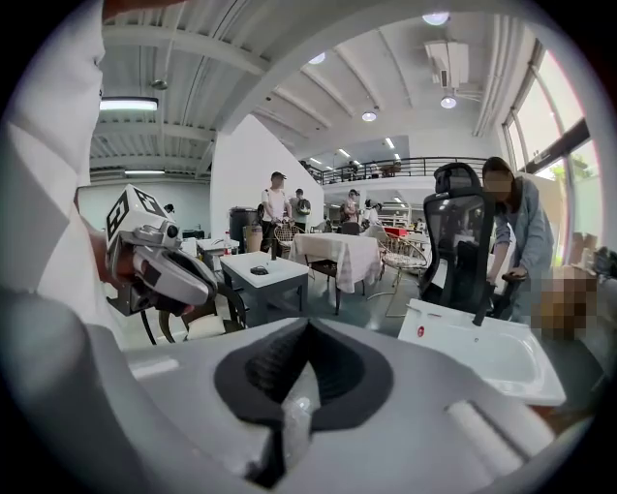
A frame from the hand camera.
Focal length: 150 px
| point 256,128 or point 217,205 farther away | point 256,128 |
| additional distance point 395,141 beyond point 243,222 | 2.35 m |
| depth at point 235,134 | 2.34 m |
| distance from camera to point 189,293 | 0.12 m |
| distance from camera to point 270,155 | 3.27 m |
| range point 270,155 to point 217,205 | 1.94 m |
